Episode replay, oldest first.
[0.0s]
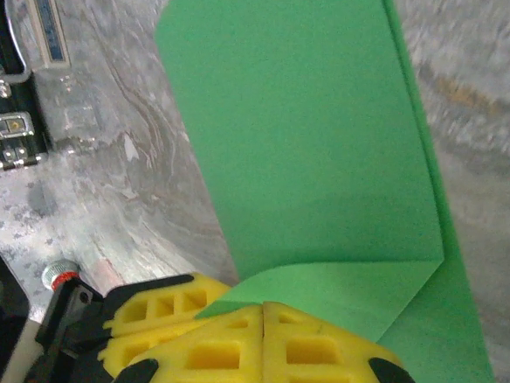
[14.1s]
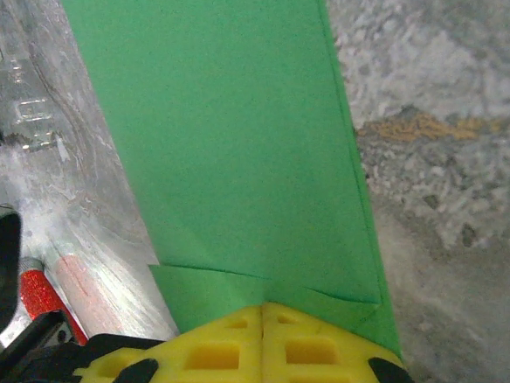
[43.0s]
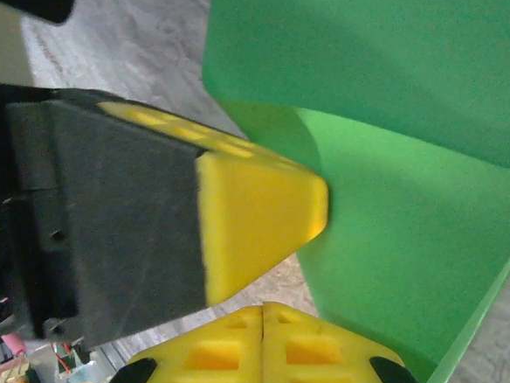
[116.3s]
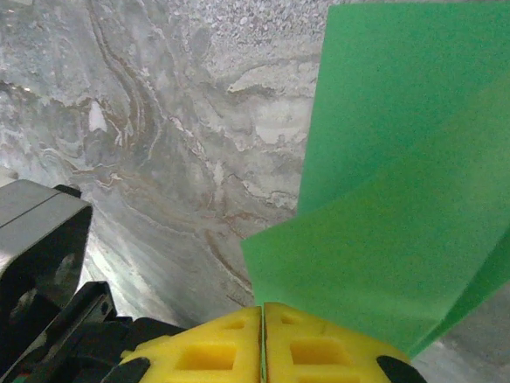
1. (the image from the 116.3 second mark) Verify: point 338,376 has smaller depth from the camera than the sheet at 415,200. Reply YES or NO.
YES.
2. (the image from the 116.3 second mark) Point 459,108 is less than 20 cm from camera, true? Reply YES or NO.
YES.
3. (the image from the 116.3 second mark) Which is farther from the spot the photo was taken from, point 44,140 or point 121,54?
point 44,140
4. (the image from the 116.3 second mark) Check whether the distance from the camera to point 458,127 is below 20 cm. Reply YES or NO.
YES.
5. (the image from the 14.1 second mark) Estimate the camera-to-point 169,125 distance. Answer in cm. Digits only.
10.0
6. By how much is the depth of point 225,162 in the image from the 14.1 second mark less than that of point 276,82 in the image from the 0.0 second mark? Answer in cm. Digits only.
2.1
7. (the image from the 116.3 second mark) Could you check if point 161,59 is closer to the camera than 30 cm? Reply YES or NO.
YES.
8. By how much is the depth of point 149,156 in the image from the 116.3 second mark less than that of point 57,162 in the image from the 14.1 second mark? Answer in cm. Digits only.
6.2
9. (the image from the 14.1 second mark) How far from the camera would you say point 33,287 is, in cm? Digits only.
46.9
